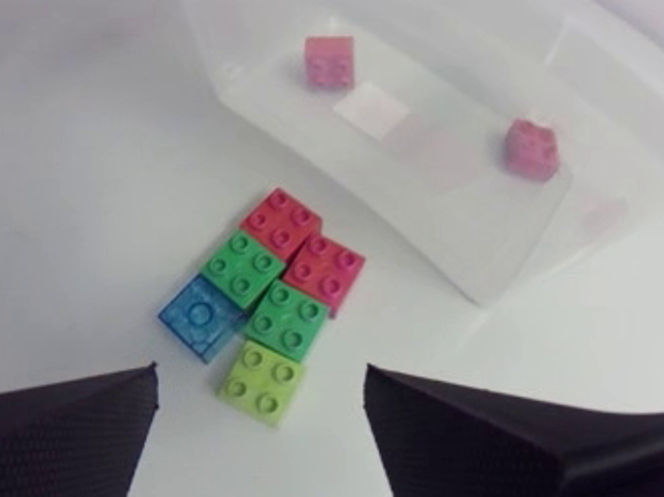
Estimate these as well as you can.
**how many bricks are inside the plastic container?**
two

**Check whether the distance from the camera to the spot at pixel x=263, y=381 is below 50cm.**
Yes

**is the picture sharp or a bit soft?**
it's a bit soft and hazy, with a bright washed-out look.

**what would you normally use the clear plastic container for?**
storing or holding things

